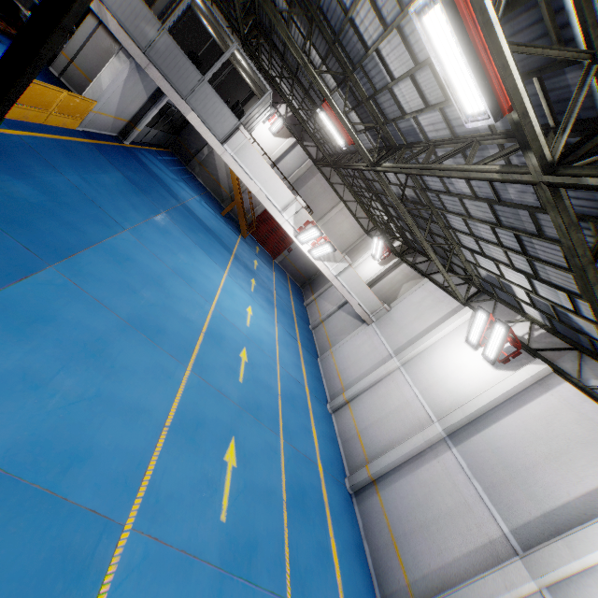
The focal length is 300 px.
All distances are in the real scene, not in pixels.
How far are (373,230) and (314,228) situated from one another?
14846 mm

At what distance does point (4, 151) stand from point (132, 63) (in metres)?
6.65

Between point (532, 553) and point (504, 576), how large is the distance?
0.83 meters

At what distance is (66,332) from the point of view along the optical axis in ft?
20.0

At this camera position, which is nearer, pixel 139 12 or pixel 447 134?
pixel 447 134

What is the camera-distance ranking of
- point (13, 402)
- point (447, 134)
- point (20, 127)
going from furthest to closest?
point (20, 127), point (447, 134), point (13, 402)

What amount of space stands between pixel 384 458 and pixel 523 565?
14.9 ft

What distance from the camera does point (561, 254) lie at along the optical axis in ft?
23.3

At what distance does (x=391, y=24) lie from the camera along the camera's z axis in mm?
6582

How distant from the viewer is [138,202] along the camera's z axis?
12766 millimetres

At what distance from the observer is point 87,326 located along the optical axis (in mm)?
6590

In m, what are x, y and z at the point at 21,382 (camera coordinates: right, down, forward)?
(-4.52, 1.36, 4.86)

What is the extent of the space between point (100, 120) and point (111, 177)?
3535 mm

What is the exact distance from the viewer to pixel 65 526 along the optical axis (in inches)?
164

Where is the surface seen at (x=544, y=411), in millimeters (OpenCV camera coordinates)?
(7261, 3333, 8852)

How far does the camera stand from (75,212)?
885cm

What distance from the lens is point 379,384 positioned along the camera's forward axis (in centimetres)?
1384

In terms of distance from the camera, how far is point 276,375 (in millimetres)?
12531

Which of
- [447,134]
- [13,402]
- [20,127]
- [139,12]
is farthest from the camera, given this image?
[139,12]

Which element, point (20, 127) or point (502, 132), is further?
point (20, 127)

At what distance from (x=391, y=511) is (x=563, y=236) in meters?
9.46

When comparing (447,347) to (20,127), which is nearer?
(20,127)

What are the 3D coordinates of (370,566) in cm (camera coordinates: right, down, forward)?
(217, 812, 907)
